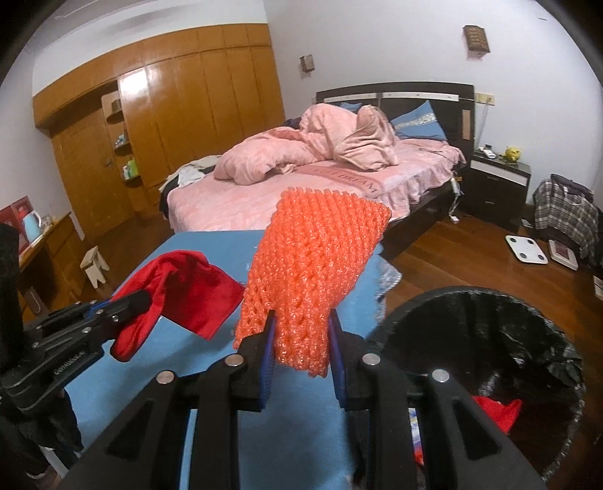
Which lies at the greater depth: point 299,175 or point 350,98? point 350,98
Where along the depth axis is point 137,178, counting from the camera? Roughly is fine. Don't use digits. two hundred forty-seven centimetres
Is point 214,316 at less than 40 centimetres from the camera? Yes or no? yes
Which is closest to the camera between point 208,380 and point 365,97? point 208,380
how far point 406,380 from point 137,178
Roughly is fine. Don't use digits. three hundred fifty-one centimetres
